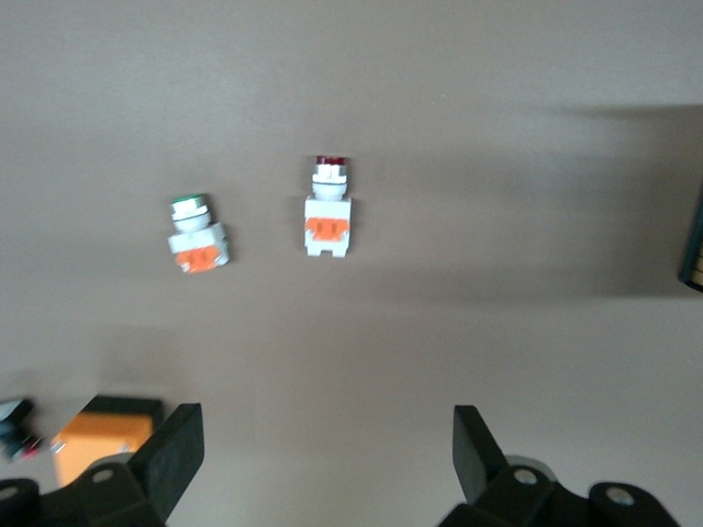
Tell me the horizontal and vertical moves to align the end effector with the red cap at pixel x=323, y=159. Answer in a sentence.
In the wrist camera view, aligning the jaws with the red cap at pixel x=323, y=159 takes a move of 15 mm left and 133 mm up.
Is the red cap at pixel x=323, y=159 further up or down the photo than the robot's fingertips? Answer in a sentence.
The red cap at pixel x=323, y=159 is further up in the photo.
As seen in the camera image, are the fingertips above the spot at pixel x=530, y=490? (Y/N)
Y.
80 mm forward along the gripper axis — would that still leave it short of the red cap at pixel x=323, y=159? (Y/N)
Y
